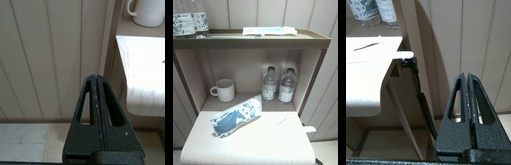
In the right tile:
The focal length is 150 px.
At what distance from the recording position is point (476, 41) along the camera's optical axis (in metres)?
0.610

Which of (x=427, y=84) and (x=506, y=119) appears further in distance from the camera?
(x=506, y=119)

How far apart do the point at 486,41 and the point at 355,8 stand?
47.1cm

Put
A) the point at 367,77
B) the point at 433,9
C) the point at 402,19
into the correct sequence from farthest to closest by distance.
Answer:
1. the point at 433,9
2. the point at 402,19
3. the point at 367,77

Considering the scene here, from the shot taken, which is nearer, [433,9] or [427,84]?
[433,9]

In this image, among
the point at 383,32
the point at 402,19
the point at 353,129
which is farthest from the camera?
the point at 353,129

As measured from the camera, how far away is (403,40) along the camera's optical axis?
1.326 ft

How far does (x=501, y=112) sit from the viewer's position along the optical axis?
968 millimetres

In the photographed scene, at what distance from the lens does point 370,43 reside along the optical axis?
40.6 centimetres

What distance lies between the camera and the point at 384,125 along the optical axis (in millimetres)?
1007

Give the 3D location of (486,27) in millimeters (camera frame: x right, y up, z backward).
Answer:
(232, 222, -559)

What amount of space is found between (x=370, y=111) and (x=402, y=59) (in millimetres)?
128

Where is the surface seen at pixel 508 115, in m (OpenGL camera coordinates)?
(0.560, -0.232, -0.962)

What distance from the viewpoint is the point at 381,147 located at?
0.946m

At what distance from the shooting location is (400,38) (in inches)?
16.42

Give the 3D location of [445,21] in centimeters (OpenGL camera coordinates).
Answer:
(6.5, 23.3, -56.2)

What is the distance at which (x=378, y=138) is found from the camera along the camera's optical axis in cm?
98.8

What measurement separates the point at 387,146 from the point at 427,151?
0.805ft

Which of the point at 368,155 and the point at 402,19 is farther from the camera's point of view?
the point at 368,155

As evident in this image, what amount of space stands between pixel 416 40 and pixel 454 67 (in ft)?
0.884

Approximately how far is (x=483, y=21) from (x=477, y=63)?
209mm

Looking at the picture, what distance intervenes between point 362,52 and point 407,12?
0.154m

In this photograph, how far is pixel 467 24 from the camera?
0.561 meters
